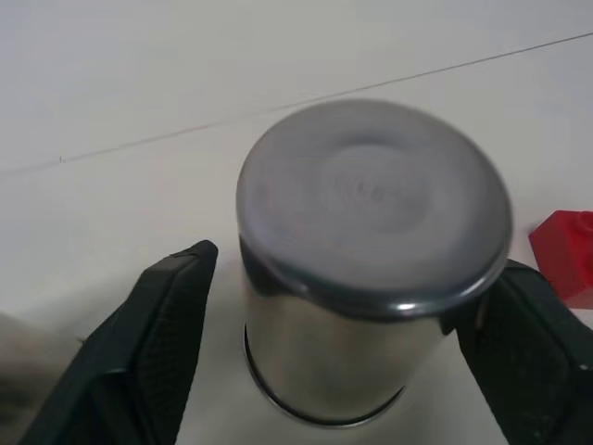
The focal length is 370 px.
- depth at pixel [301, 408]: 8.9 cm
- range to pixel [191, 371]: 7.5 cm
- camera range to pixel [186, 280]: 7.4 cm
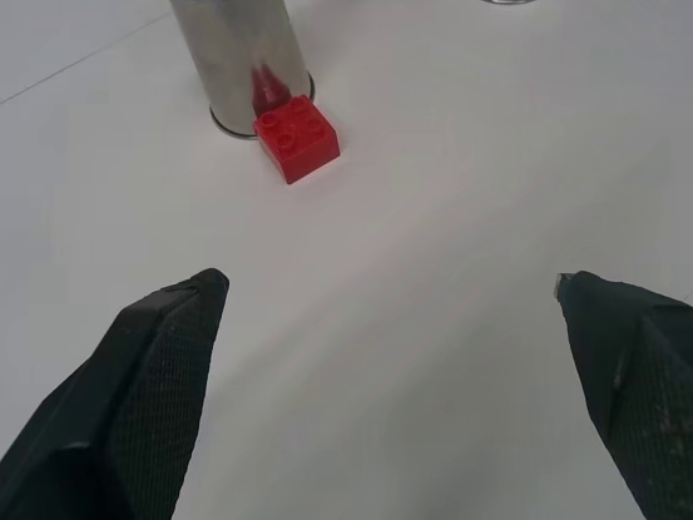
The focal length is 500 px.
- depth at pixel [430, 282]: 21.7 cm
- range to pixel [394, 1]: 29.2 cm
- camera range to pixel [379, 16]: 28.8 cm
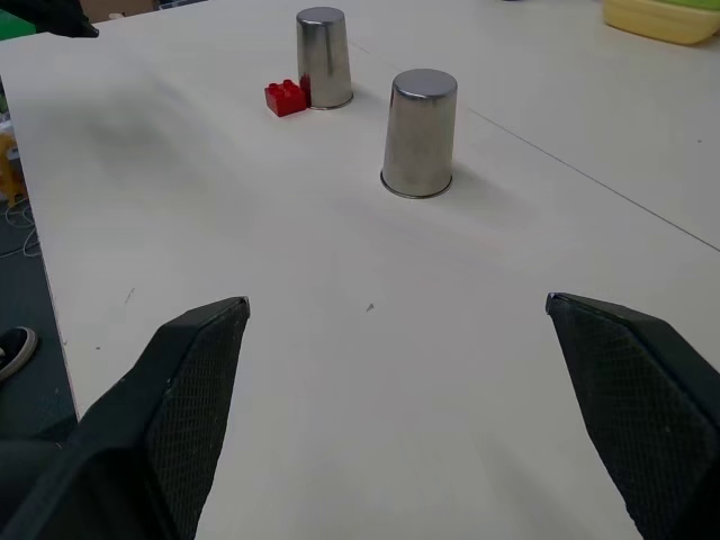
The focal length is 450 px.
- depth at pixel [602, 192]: 33.7 cm
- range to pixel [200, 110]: 44.7 cm
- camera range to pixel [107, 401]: 6.2 cm
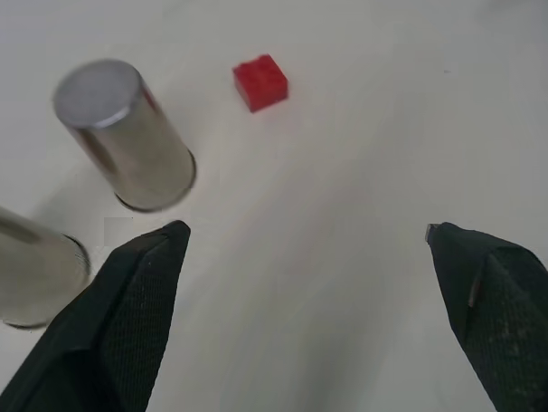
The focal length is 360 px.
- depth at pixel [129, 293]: 6.6 cm
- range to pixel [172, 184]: 23.4 cm
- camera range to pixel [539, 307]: 5.9 cm
